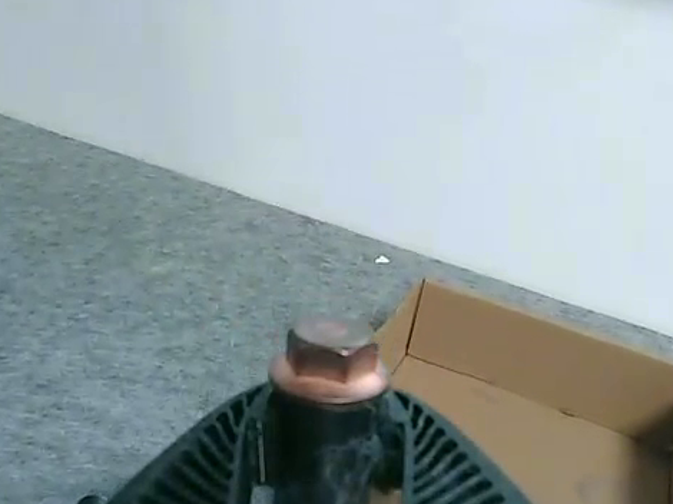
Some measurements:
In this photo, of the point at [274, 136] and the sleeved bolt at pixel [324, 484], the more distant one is the point at [274, 136].
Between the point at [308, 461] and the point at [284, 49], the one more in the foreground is the point at [308, 461].
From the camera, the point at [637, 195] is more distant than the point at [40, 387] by 10.9 cm.
